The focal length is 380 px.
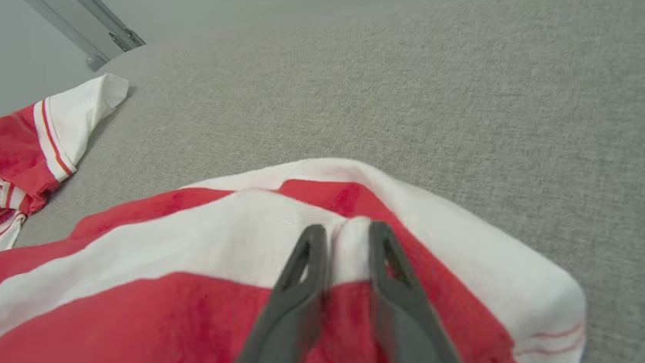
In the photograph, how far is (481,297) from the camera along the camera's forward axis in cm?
10.3

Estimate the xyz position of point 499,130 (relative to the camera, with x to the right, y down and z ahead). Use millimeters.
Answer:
(78, -22, 167)

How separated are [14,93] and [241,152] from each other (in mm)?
1004

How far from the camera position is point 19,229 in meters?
0.333

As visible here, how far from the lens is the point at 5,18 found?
90.2 centimetres

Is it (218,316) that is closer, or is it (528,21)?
(218,316)

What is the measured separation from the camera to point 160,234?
155 millimetres

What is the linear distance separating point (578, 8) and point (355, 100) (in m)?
0.125

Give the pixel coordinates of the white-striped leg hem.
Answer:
(341, 237)

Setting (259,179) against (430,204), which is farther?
(259,179)

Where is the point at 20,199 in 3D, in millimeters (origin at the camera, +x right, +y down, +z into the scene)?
(-268, 16, 341)

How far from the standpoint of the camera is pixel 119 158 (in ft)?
1.028

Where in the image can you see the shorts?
(162, 314)

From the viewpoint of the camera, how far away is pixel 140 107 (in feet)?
1.169

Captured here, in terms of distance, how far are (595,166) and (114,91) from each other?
1.294 ft

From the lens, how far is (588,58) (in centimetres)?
17.3

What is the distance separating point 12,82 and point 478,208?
3.777 feet

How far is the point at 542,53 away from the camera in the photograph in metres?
0.187

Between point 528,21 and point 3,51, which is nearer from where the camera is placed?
point 528,21
